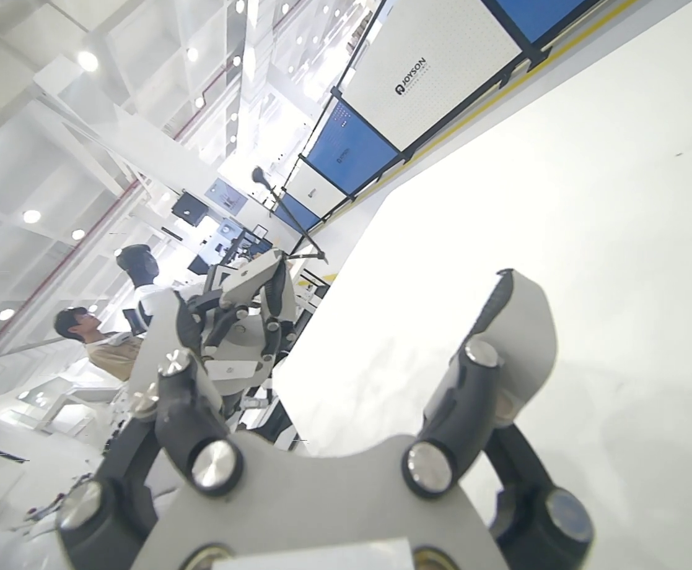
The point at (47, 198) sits 4314 mm from the camera.
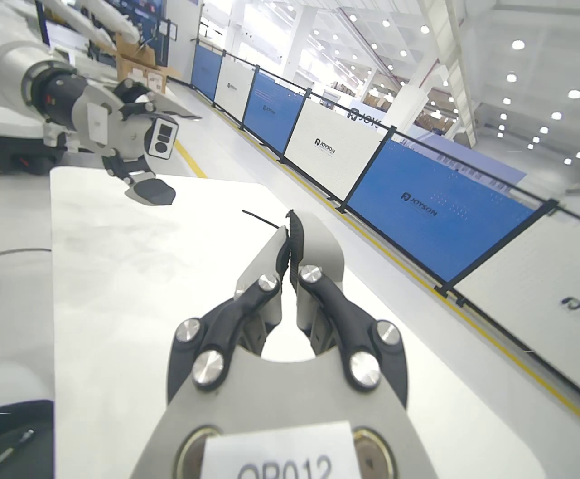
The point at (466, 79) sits 4781 mm from the camera.
